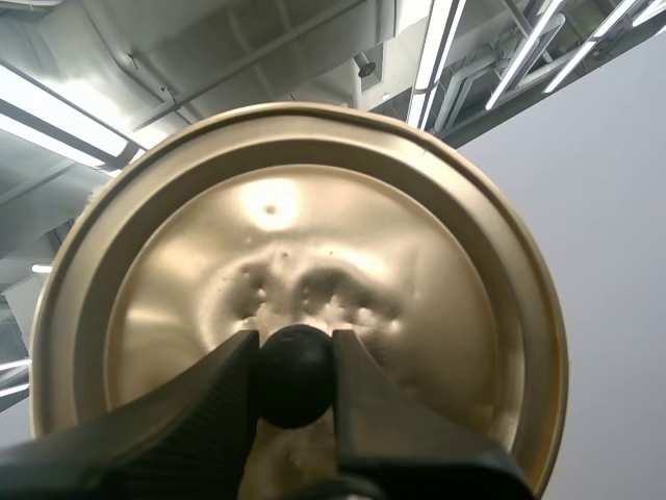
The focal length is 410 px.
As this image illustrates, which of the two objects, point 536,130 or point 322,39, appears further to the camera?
point 322,39

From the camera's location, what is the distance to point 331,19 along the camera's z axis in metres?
2.03

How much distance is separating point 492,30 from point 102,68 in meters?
2.70

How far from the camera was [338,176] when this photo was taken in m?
0.15

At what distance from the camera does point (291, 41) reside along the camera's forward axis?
6.776 feet

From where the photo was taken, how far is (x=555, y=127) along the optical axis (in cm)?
58.8

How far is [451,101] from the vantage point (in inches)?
156.14

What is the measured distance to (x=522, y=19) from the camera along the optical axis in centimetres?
263.2

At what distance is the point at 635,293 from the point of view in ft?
1.63

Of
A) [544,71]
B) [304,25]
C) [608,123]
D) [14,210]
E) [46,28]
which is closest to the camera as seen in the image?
[608,123]

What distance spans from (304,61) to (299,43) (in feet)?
0.42

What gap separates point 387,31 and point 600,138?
195.8cm

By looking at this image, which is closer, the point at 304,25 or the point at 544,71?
the point at 304,25

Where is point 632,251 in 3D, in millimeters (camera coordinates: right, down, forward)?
(371, 3, 510)

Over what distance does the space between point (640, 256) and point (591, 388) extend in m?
0.18

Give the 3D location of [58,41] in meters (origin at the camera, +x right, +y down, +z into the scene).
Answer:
(-1.208, -0.892, 1.720)

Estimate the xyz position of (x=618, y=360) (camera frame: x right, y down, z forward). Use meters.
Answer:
(0.337, 0.136, 0.484)

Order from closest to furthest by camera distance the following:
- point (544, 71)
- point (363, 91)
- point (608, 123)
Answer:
1. point (608, 123)
2. point (363, 91)
3. point (544, 71)

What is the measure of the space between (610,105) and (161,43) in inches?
75.24

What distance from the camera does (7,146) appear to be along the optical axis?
204.6cm

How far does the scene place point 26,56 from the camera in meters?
1.73

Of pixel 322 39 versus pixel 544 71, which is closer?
pixel 322 39

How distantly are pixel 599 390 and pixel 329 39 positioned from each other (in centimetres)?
211.3
